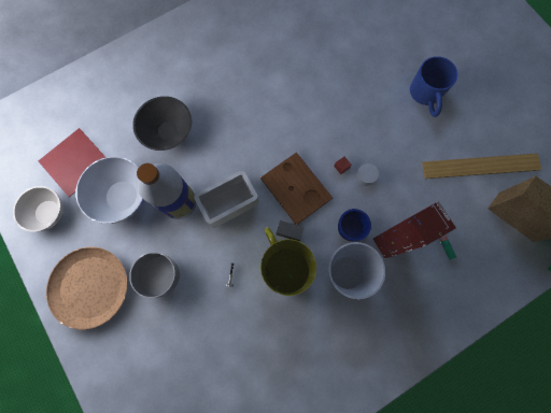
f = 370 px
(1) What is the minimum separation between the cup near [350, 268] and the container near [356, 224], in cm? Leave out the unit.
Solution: 1.9
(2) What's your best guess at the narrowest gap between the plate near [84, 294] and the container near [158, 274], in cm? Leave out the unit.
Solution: 1.6
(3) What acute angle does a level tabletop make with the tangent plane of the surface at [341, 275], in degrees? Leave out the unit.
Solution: 0
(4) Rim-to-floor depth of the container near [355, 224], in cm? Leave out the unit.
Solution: 3.1
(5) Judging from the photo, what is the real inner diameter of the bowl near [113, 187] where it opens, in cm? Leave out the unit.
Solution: 12.3
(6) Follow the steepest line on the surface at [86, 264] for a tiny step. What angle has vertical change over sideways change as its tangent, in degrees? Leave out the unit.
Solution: 1
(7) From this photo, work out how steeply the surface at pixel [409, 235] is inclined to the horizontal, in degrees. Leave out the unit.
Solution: 90
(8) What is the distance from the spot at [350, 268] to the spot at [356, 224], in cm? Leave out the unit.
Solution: 8.5
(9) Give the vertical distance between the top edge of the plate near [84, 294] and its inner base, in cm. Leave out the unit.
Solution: 1.3
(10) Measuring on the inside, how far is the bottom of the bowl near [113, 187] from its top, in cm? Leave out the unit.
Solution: 4.9
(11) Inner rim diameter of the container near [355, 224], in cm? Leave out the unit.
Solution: 5.1
